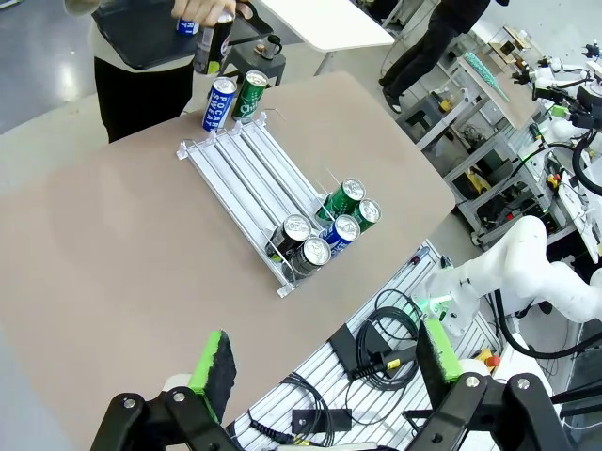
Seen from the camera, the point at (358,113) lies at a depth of 1009 mm.
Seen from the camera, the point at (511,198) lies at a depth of 2415 mm.
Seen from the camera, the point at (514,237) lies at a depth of 757 mm.
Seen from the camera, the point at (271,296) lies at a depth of 652 mm.
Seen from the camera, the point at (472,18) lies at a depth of 1931 mm.
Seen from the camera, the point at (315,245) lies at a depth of 588 mm.
